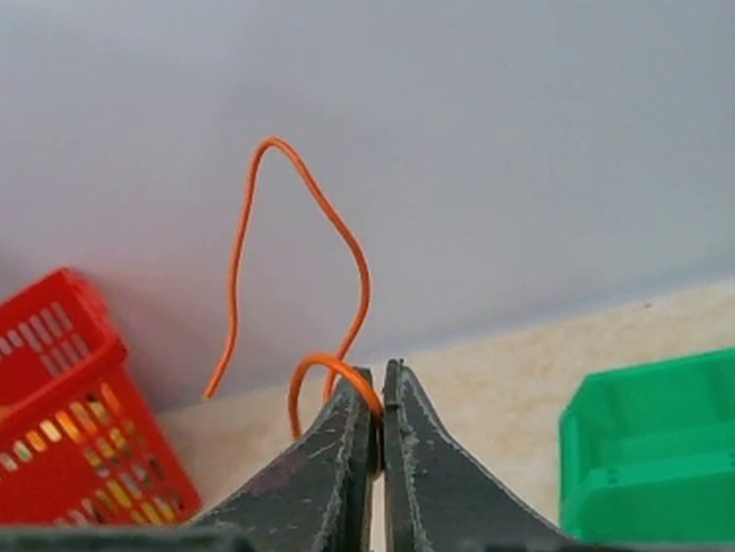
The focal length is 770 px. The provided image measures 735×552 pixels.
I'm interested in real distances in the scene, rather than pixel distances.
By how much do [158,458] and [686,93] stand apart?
656mm

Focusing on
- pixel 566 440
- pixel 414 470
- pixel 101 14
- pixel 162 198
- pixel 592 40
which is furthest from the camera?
pixel 162 198

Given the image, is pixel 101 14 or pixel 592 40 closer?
pixel 592 40

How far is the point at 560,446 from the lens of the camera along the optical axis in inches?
26.98

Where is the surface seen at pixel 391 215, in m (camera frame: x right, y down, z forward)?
(0.028, -0.068, 0.878)

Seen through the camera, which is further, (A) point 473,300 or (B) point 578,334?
(A) point 473,300

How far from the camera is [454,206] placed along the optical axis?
0.856 m

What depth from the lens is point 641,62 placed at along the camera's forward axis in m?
0.736

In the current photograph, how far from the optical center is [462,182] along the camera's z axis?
0.839 metres

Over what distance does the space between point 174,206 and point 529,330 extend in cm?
44.3

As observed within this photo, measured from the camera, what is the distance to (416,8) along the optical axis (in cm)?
74.6

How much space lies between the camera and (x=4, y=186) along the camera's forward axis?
37.24 inches

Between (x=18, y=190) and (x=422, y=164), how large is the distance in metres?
0.494

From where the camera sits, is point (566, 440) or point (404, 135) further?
point (404, 135)

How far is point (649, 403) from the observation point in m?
0.678

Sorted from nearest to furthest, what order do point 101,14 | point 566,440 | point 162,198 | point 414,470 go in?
point 414,470 → point 566,440 → point 101,14 → point 162,198

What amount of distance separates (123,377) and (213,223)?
231 millimetres

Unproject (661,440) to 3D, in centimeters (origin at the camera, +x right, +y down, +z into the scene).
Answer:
(26.6, 14.9, 68.7)

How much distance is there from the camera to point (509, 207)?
0.846 metres

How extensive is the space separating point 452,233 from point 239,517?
809 mm

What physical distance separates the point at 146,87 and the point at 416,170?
12.01 inches

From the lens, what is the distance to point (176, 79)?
0.831 metres

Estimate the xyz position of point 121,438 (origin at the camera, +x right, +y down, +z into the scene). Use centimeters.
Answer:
(-24.9, 16.5, 79.2)
